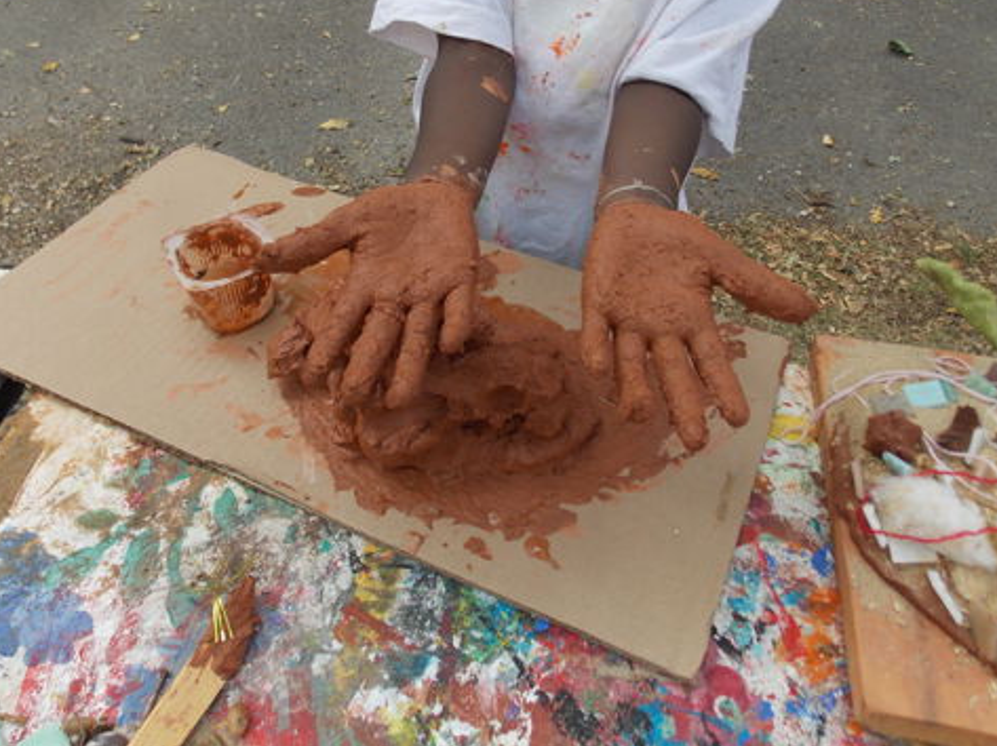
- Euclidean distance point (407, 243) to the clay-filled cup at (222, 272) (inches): 6.1
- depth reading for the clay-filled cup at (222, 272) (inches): 22.9
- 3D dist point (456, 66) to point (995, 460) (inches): 13.4
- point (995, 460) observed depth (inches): 19.2
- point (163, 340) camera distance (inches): 22.5
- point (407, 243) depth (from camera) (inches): 18.9
